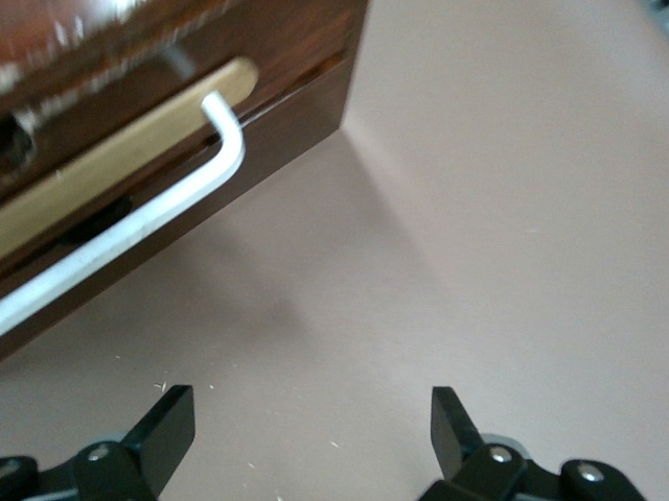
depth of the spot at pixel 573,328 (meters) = 0.340
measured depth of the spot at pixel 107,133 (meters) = 0.149
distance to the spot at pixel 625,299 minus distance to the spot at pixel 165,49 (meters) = 0.214
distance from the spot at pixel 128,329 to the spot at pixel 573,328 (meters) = 0.360
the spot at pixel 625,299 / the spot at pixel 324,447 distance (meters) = 0.284
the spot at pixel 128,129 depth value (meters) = 0.154
